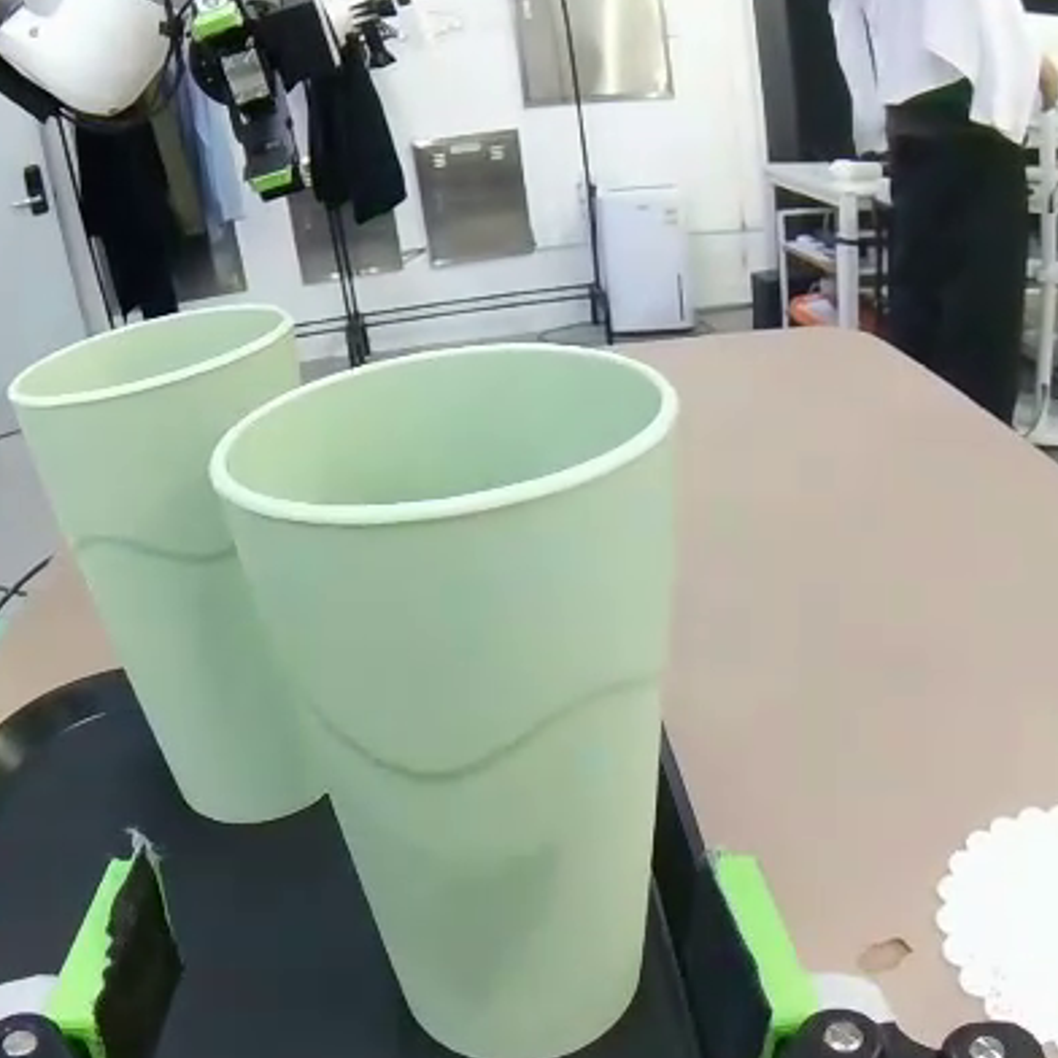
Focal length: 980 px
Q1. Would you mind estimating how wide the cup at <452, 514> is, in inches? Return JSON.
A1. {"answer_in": 2.8}

